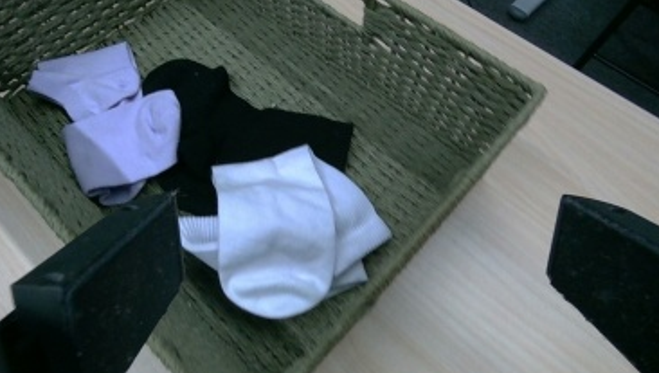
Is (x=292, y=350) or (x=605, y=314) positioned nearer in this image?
(x=605, y=314)

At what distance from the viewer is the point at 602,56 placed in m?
1.253

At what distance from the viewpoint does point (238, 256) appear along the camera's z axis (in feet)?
0.884

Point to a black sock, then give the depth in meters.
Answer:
(238, 130), 0.350 meters

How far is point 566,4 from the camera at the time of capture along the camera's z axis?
4.502 ft

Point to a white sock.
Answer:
[278,229]

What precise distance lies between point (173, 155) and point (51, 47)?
177 mm

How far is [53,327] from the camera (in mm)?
56

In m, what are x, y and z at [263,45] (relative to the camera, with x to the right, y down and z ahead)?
(-0.068, -0.146, 0.404)

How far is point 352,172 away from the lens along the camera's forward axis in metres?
0.345

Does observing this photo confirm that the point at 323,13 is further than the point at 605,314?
Yes

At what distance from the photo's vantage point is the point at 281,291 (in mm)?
281

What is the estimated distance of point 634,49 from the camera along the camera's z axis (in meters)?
1.277

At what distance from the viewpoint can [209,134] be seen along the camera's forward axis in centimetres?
33.7

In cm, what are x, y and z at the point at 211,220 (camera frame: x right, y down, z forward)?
(-8.9, 2.6, 29.5)

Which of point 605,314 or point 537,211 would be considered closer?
point 605,314

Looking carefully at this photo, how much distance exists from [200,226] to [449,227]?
199 millimetres

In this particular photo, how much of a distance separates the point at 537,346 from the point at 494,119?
0.566ft

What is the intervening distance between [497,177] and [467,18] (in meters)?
0.195

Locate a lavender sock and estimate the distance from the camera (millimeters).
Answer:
(116,130), 343 millimeters
